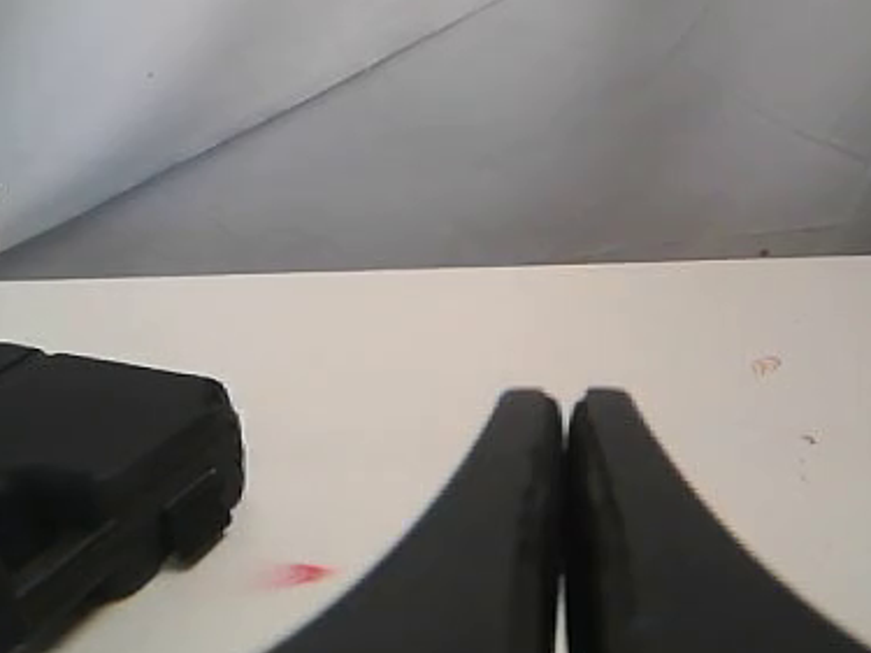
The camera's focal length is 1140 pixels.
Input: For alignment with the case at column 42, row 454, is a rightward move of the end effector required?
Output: nope
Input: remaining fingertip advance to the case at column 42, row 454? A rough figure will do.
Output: 28 centimeters
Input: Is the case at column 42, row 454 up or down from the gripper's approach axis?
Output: down
